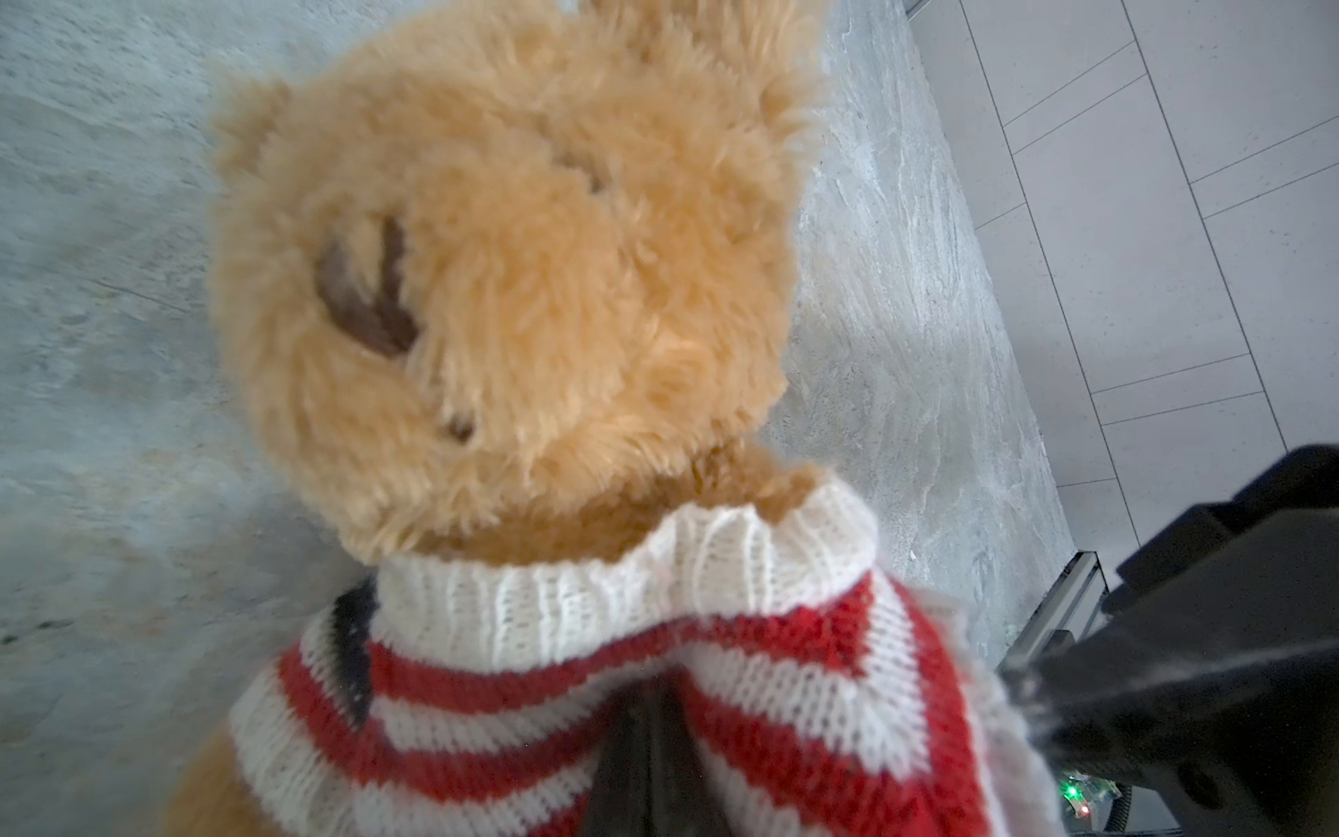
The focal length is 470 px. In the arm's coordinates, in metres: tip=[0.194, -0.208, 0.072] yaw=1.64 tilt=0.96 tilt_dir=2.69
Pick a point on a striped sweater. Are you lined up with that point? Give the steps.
Striped sweater: pixel (429, 719)
Where the gripper would land if it went straight down: (641, 716)
Offset right in the picture ≈ -0.039 m
Offset up in the picture ≈ 0.002 m
Picture right, in the arm's axes = (cos(yaw), sin(yaw)) = (cos(1.64), sin(1.64)) = (-0.069, 0.998)
Picture up, in the arm's axes = (-sin(yaw), cos(yaw)) = (-0.998, -0.069)
Move = offset right × picture right + offset up × picture up = -0.039 × (-0.069, 0.998) + 0.002 × (-0.998, -0.069) = (0.001, -0.039) m
Target = tip + move = (0.194, -0.208) + (0.001, -0.039) = (0.195, -0.247) m
Distance to move = √(0.001² + (-0.039)²) = 0.039 m
Lined up (within 0.02 m)? 0.039 ≥ 0.02, so no
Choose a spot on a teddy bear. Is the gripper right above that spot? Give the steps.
Teddy bear: pixel (504, 277)
Where the gripper would land if it went straight down: (641, 716)
Offset right in the picture ≈ -0.046 m
Offset up in the picture ≈ 0.059 m
Picture right, in the arm's axes = (cos(yaw), sin(yaw)) = (cos(1.64), sin(1.64)) = (-0.069, 0.998)
Picture up, in the arm's axes = (-sin(yaw), cos(yaw)) = (-0.998, -0.069)
Move = offset right × picture right + offset up × picture up = -0.046 × (-0.069, 0.998) + 0.059 × (-0.998, -0.069) = (-0.056, -0.050) m
Target = tip + move = (0.194, -0.208) + (-0.056, -0.050) = (0.138, -0.258) m
Distance to move = √((-0.056)² + (-0.050)²) = 0.075 m
Lined up (within 0.02 m)? 0.075 ≥ 0.02, so no
